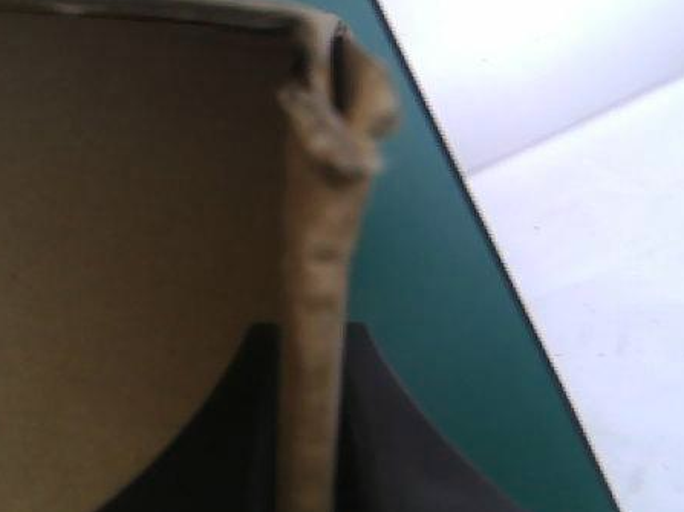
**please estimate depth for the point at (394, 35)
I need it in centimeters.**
Looks like 21.0 cm.

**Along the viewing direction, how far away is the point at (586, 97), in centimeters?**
I'd estimate 22.1 cm.

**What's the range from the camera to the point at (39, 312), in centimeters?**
Looks like 14.7 cm.

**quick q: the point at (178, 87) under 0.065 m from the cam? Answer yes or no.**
No

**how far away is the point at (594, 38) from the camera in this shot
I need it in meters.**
Estimated at 0.219 m.

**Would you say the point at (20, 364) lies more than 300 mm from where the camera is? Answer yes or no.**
No

